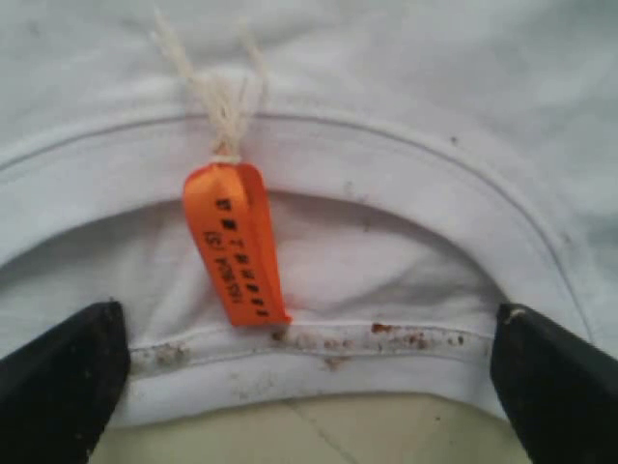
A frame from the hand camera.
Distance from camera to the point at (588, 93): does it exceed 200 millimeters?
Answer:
No.
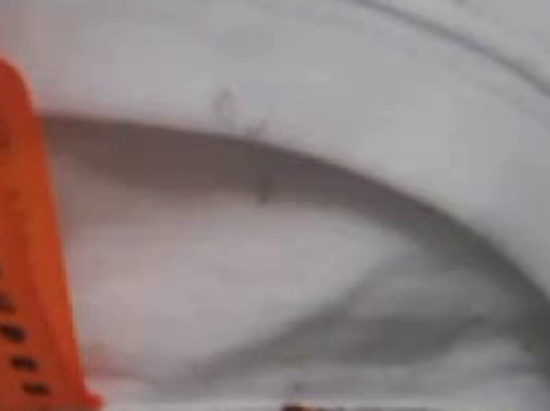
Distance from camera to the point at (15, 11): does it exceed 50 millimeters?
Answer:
Yes.
